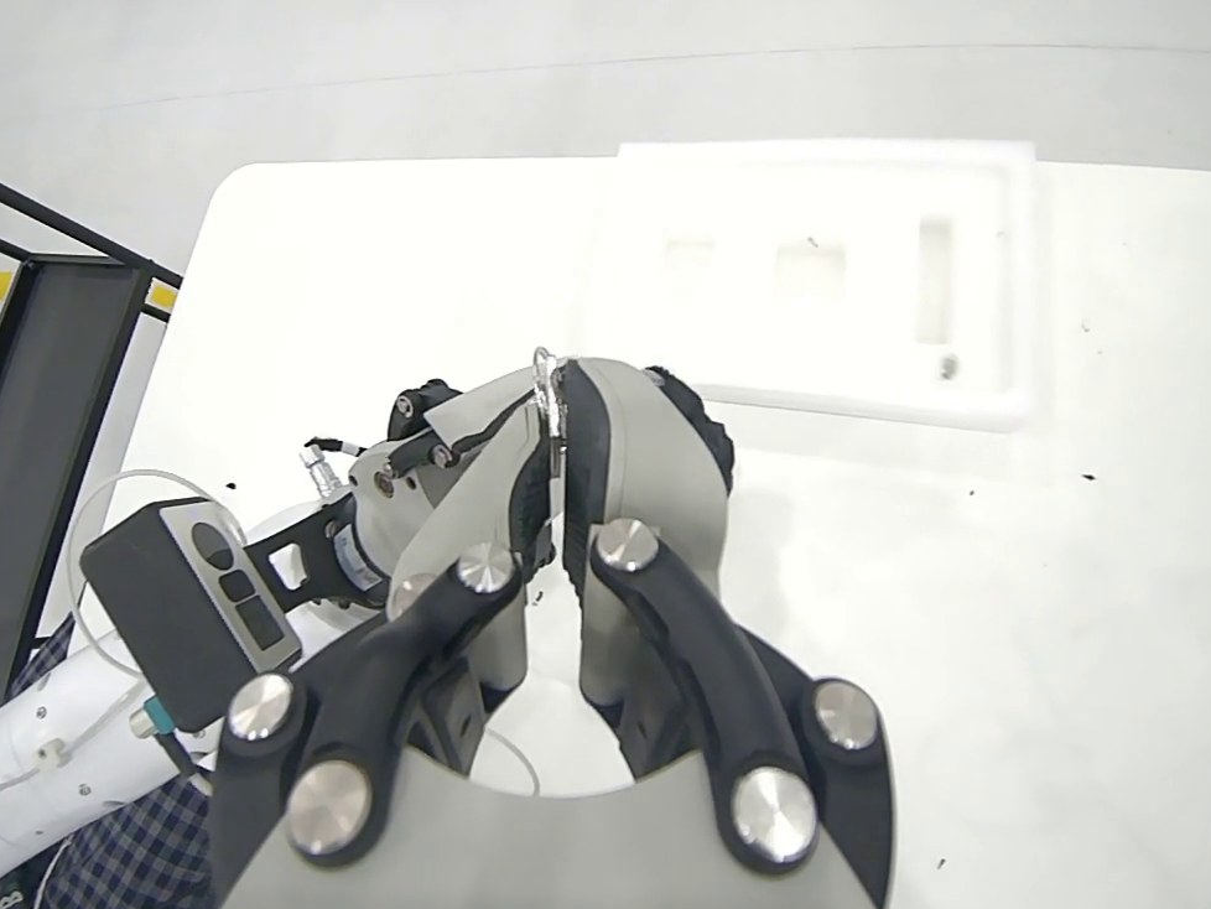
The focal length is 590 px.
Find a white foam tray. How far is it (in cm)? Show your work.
Pixel: (1008, 292)
Opposite edges: (592, 272), (1030, 287)
Size in the image = sqrt((1030 - 592)^2 + (287 - 272)^2) = 438 px
Real size ≈ 31.7 cm
Distance from the camera = focal length * real size / size in the image = 590 * 31.7 / 438 = 42.7 cm
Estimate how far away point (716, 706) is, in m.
0.07
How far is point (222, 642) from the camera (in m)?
0.18
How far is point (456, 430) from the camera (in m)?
0.22
